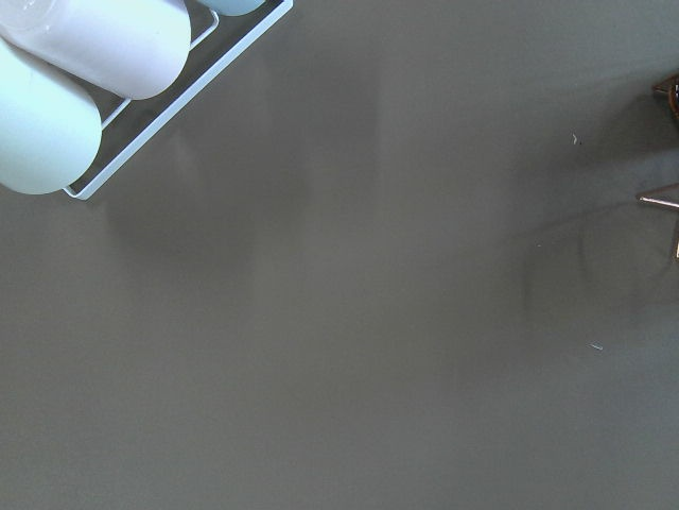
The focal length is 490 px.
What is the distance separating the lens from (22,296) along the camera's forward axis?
0.38m

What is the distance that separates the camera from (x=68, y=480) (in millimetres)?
373

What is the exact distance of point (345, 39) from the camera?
38.8 centimetres

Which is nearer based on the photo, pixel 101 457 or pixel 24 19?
pixel 24 19

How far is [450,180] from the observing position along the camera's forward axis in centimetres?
38.7

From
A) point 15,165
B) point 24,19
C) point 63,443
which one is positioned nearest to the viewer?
point 24,19

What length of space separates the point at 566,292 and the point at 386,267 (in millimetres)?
142

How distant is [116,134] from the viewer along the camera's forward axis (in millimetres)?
380

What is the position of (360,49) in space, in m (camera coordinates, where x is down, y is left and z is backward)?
(-0.164, -0.016, -0.389)

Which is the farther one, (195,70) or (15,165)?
(195,70)

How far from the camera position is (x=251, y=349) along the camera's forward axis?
0.38 metres

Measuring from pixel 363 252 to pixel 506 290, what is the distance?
11.6 cm

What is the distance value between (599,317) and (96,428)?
15.69 inches

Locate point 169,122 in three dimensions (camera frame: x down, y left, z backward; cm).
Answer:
(-10.5, 13.3, -38.3)

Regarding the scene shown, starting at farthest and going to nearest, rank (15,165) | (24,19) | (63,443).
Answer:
(63,443)
(15,165)
(24,19)

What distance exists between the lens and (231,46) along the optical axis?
0.38 m

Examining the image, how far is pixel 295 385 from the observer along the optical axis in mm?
379

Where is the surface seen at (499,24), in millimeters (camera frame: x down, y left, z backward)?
(-185, -127, -392)

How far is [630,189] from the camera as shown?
391 millimetres

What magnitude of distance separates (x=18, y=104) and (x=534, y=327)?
1.197 feet

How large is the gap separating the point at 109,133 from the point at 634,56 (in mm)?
419

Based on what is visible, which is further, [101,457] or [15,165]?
[101,457]

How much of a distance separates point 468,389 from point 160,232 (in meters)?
0.27
